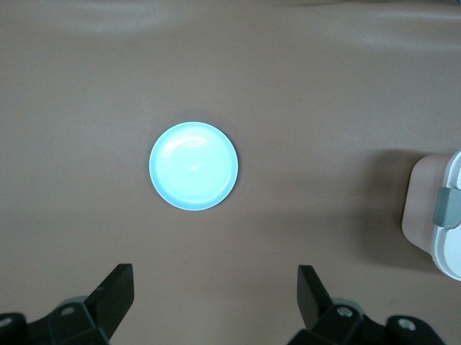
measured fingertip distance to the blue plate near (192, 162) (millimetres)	444
